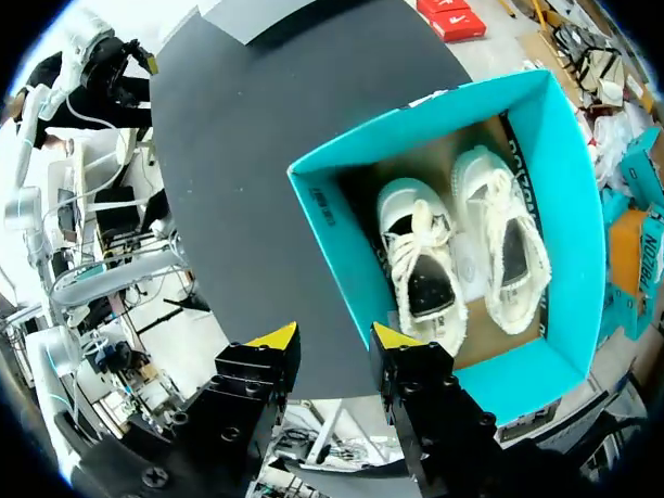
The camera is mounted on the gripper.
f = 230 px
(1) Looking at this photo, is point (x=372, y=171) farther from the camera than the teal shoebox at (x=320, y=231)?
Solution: yes
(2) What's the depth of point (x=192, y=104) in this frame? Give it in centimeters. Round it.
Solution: Its depth is about 38 centimeters.
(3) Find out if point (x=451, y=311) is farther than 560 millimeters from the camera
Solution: no
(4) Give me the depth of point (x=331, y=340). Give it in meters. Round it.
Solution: Looks like 0.40 meters.
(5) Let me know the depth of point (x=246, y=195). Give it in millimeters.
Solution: Roughly 387 millimeters.
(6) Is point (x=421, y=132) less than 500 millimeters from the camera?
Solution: yes
